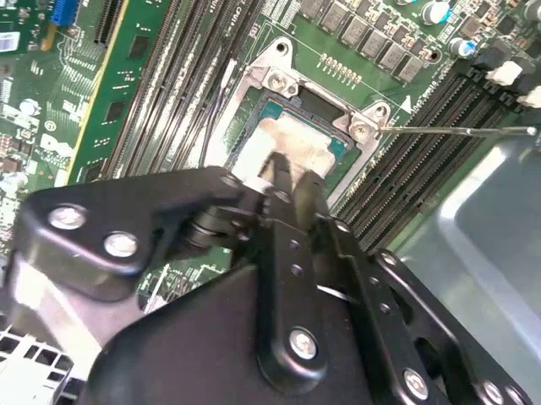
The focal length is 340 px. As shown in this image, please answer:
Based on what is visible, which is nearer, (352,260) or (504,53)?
(352,260)

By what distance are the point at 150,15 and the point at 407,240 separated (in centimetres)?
17.4

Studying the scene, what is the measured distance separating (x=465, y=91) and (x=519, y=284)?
0.088 metres

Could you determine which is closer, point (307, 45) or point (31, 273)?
point (31, 273)

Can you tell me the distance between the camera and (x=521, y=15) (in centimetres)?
14.2

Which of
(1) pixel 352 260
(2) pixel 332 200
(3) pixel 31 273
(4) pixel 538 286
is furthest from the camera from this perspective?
(2) pixel 332 200

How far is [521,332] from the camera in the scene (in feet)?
0.409

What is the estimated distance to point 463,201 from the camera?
18.0cm

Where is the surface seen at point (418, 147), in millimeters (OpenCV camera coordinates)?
(75, -27, 168)

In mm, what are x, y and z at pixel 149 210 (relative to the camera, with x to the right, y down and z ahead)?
(-29, 2, 80)

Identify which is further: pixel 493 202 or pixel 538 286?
pixel 493 202

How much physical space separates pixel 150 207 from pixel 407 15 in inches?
5.27

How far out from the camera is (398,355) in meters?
0.071

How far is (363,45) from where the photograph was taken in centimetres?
14.3

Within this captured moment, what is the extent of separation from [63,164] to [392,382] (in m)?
0.181

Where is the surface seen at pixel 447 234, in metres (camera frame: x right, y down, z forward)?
(0.095, 0.018, 0.177)

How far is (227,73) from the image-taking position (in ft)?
0.500

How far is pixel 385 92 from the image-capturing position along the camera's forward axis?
0.158 m

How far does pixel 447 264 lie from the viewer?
16.8 centimetres

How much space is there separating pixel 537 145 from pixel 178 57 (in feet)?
0.551

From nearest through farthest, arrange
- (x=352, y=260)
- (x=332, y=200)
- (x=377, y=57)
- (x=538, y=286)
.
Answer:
1. (x=352, y=260)
2. (x=538, y=286)
3. (x=377, y=57)
4. (x=332, y=200)

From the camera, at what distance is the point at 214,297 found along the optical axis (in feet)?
0.229

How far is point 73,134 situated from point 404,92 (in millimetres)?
164
